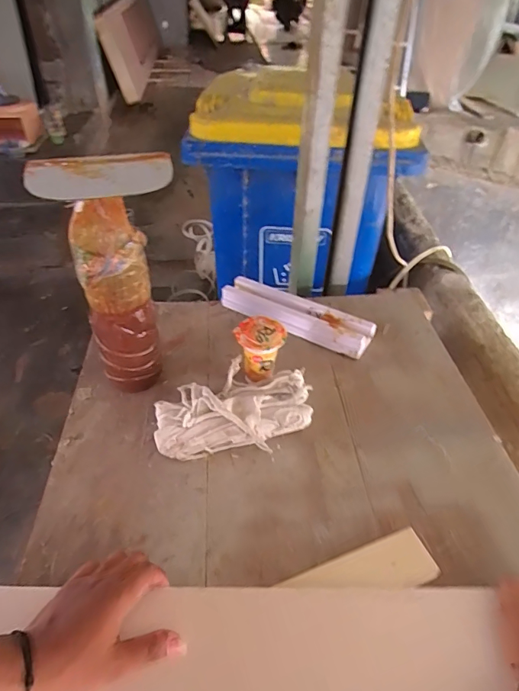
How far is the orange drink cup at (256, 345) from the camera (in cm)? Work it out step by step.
Endpoints: (259, 316), (259, 382)
Actual size ≈ 10.0 cm
Size in the image = 382 - 316 = 66 px
Focal length ≈ 440 px
Depth = focal length · actual size / size in the image = 440 · 10.0 / 66 = 66.7 cm
